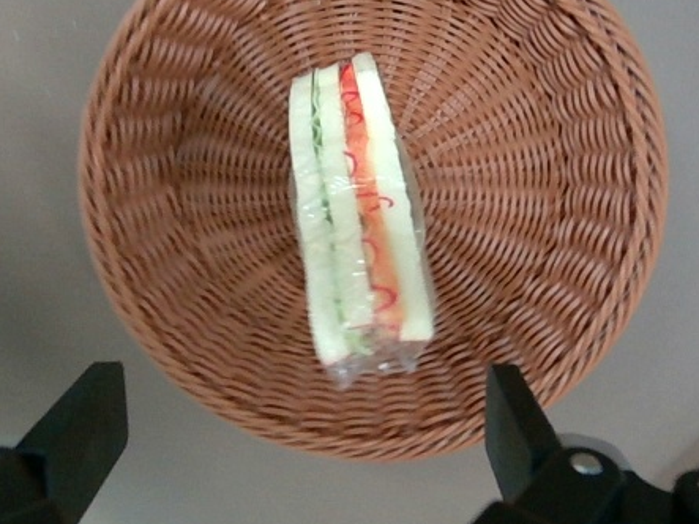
Operator: How much left-right adjustment before the fingers are lined up with the round reddish-brown basket seen at [521, 97]?
1) right by 10 cm
2) left by 10 cm
Robot: 1
Operator: How much more must the gripper move forward for its fingers to be level with the round reddish-brown basket seen at [521, 97]?
1) 37 cm
2) 76 cm
3) 18 cm
Robot: 3
Operator: Does pointing the jaws straight at the round reddish-brown basket seen at [521, 97] require an upward or a downward shift in the gripper camera image?
1) down
2) up
Robot: 2
